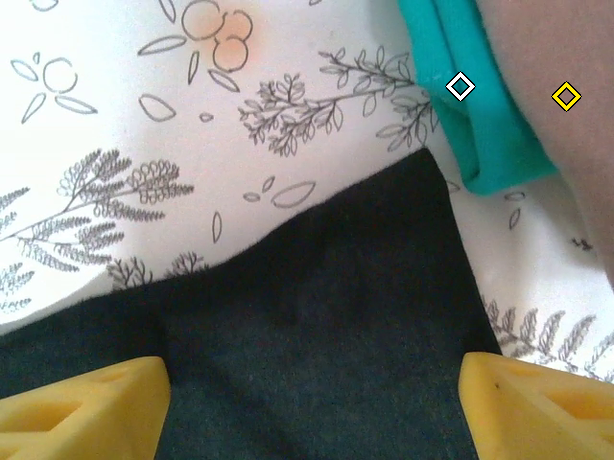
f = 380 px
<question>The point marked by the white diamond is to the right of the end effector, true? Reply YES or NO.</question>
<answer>YES</answer>
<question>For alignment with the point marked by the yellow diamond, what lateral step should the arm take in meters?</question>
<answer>Around 0.039 meters right.</answer>
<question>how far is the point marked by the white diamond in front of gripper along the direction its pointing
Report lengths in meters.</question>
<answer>Approx. 0.005 meters.</answer>
